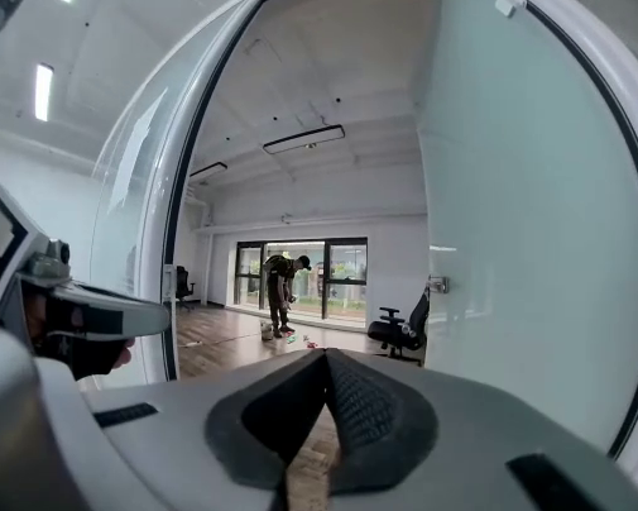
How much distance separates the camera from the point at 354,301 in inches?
152.32

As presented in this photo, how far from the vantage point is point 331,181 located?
3831 mm

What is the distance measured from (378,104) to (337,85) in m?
0.646

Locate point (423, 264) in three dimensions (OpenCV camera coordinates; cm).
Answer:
(182.8, 16.5, 305.0)

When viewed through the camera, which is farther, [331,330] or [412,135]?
[331,330]

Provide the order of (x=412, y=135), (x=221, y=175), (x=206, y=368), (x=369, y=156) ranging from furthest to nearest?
1. (x=221, y=175)
2. (x=369, y=156)
3. (x=412, y=135)
4. (x=206, y=368)

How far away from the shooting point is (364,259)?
3.801 meters

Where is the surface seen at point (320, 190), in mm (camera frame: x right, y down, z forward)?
(25, -1393, 3923)

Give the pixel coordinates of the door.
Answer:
(524, 266)

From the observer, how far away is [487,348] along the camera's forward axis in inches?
18.16

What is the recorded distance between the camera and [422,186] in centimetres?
306.7

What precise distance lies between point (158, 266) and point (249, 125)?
11.792 ft

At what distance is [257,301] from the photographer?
15.907 feet

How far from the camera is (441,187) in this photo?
847 mm

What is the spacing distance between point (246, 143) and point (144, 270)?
12.060 ft

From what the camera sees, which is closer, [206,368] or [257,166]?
[206,368]

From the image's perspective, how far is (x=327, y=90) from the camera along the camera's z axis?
2.160m

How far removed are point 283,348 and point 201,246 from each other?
172.17 inches
